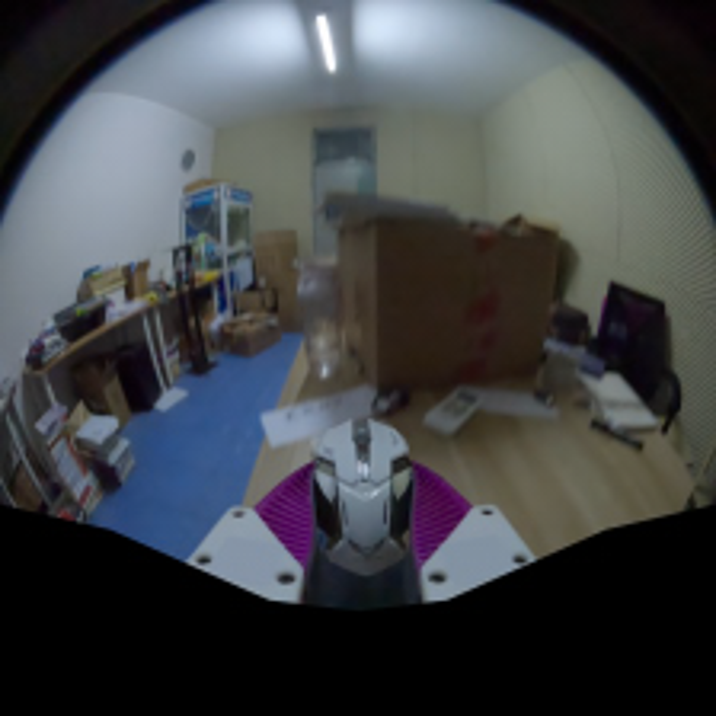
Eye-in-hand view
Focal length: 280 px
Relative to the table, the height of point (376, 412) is 0.0 cm.
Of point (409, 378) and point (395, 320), point (395, 320) is higher.
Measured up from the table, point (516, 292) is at 19.4 cm.
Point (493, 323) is 13.1 cm above the table.
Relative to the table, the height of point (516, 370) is 1.8 cm.
